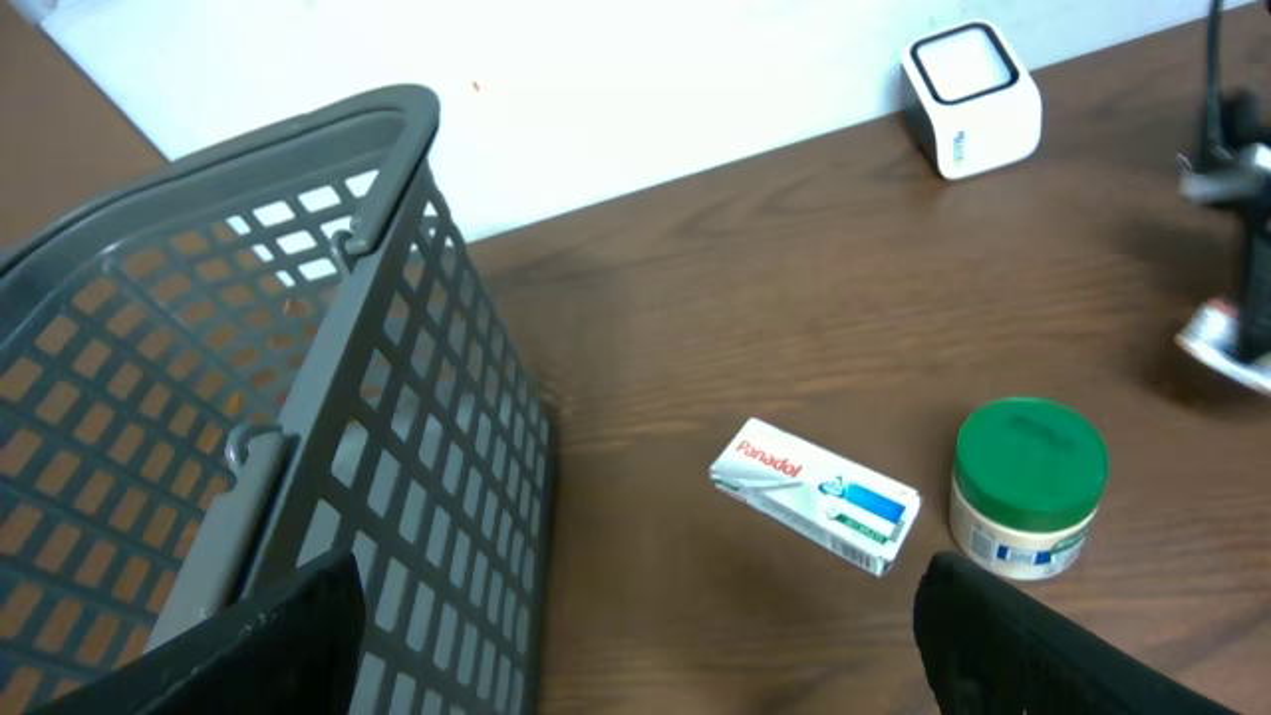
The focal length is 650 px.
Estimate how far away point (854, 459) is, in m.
0.430
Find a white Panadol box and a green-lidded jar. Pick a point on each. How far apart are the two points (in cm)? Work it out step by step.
White Panadol box: pixel (809, 487), depth ≈ 39.5 cm
Green-lidded jar: pixel (1029, 465), depth ≈ 30.7 cm
Difference across the image ≈ 8.8 cm
Depth difference = 39.5 − 30.7 = 8.8 cm
Total distance = √(difference across the image² + depth difference²) = √(8.8² + 8.8²) = 12.4 cm
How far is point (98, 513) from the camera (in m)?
0.368
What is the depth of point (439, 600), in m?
0.279
